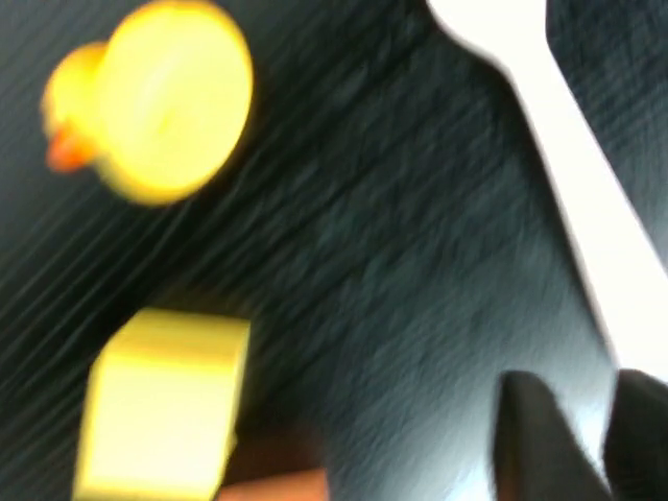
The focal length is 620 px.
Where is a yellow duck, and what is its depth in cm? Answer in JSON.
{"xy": [158, 99], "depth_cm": 16.0}
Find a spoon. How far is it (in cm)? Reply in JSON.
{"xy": [585, 209], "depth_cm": 18.9}
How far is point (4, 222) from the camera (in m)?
0.188
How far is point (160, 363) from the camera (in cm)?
16.8
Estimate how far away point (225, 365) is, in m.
0.170
